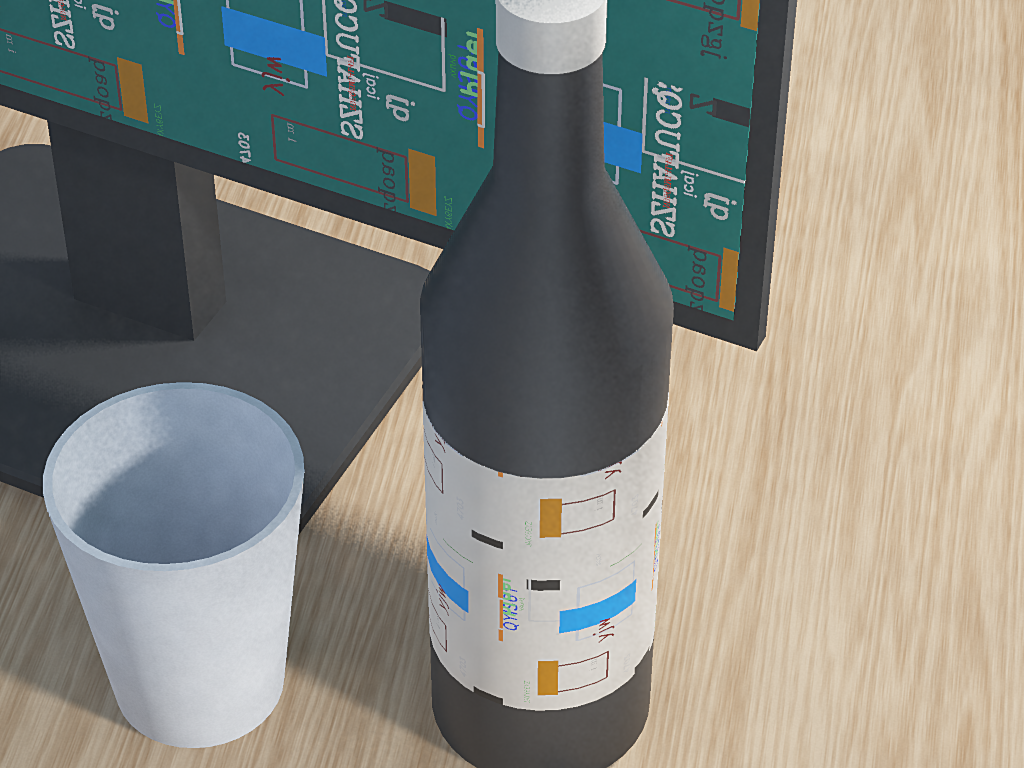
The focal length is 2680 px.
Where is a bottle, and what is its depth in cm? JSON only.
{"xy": [545, 424], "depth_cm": 78.4}
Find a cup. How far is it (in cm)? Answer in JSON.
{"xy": [182, 506], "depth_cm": 92.1}
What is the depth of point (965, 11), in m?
1.22
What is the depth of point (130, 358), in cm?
103.8
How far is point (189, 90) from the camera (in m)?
0.94
